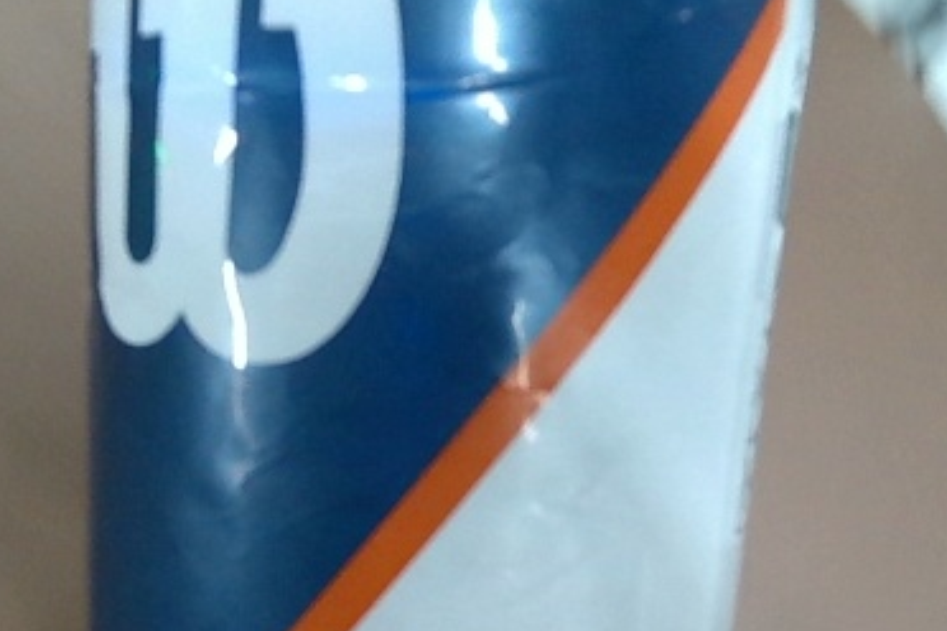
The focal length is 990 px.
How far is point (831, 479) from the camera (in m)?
0.327
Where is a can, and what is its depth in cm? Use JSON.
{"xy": [444, 95], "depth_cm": 7.8}
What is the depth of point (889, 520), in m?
0.329
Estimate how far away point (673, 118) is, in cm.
8.3
